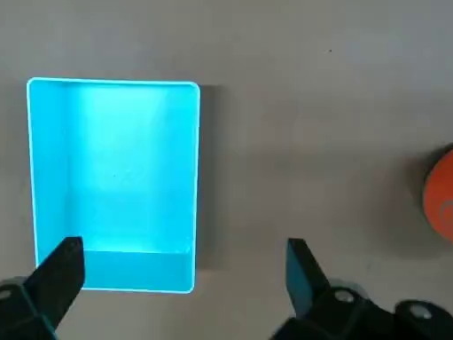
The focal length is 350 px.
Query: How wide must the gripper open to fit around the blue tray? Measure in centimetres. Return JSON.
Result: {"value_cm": 25.7}
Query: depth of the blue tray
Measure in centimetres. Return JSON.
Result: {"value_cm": 58.6}
